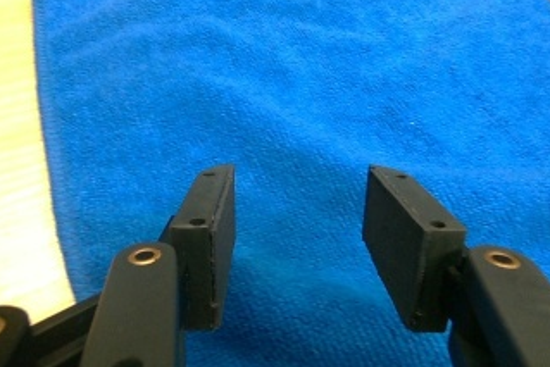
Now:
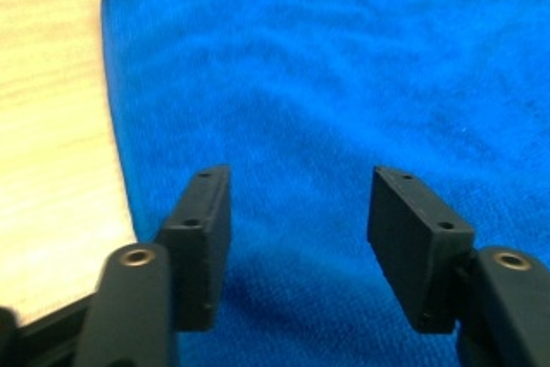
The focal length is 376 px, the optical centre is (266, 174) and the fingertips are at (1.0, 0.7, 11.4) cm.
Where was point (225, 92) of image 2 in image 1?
[165, 84]
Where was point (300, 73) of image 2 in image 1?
[247, 64]
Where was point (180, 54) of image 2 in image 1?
[118, 43]
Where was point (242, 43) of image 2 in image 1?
[186, 32]
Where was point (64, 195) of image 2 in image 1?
out of view
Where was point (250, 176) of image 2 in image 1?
[189, 174]
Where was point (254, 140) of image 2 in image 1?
[194, 136]
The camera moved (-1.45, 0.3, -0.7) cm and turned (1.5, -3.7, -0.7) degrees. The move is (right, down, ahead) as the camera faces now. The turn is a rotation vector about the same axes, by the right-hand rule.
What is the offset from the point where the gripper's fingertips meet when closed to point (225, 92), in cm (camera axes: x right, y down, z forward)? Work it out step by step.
In image 1: (165, 84)
Lens distortion: small
Corrected for the turn = (165, 84) rotated by (-1.5, 3.7, 0.7) degrees = (192, 95)
Parallax in x = 192 - 225 = -33 px
Pixels from centre = 192 - 266 = -74 px
Depth = (focal length * move right - pixels from centre * move ahead) / parallax = (376 * (-1.45) - (-74) * (-0.7)) / (-33) = (-545.2 - 51.8) / (-33) = -597 / (-33) = 18.1 cm
Right of the camera = (x - centre x) * depth / focal length = (225 - 266) * 18.1 / 376 = -2.0 cm
Down from the camera = (y - centre y) * depth / focal length = (92 - 174) * 18.1 / 376 = -3.9 cm
From the fingertips = (right, down, depth) - fingertips = (-2.0, -3.9, 18.1) - (1.0, 0.7, 11.4) = (-3.0, -4.6, 6.7) cm
Would closing now pinch that exact spot? no
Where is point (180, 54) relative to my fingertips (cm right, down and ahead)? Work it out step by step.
In image 1: (118, 43)
Lens distortion: small
Corrected for the turn = (118, 43) rotated by (-1.5, 3.7, 0.7) degrees = (148, 55)
Parallax in x = 148 - 180 = -32 px
Pixels from centre = 148 - 266 = -118 px
Depth = (focal length * move right - pixels from centre * move ahead) / parallax = (376 * (-1.45) - (-118) * (-0.7)) / (-32) = (-545.2 - 82.6) / (-32) = -627.8 / (-32) = 19.6 cm
Right of the camera = (x - centre x) * depth / focal length = (180 - 266) * 19.6 / 376 = -4.5 cm
Down from the camera = (y - centre y) * depth / focal length = (54 - 174) * 19.6 / 376 = -6.3 cm
From the fingertips = (right, down, depth) - fingertips = (-4.5, -6.3, 19.6) - (1.0, 0.7, 11.4) = (-5.5, -7.0, 8.2) cm
Would closing now pinch that exact spot? no
